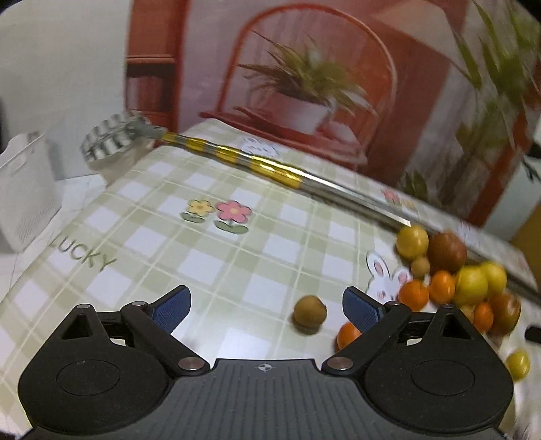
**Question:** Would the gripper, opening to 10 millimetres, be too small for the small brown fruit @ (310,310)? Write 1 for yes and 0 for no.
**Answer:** 1

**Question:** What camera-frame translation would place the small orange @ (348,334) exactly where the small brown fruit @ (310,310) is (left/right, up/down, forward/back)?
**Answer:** 29 millimetres left; 17 millimetres up; 15 millimetres forward

